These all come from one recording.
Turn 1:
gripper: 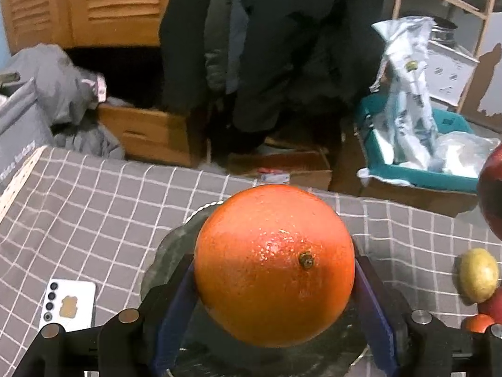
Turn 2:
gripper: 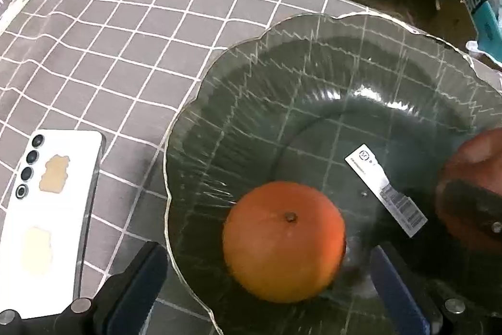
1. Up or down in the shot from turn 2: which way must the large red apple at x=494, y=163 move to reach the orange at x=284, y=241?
Down
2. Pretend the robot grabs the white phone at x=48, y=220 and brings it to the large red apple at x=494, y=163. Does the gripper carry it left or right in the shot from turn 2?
Right
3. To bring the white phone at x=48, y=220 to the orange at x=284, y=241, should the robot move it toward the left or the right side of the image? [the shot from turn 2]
Right
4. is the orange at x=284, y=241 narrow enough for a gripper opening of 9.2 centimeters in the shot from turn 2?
Yes
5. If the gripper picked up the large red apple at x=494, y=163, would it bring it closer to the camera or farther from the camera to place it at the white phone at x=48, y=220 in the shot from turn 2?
Farther
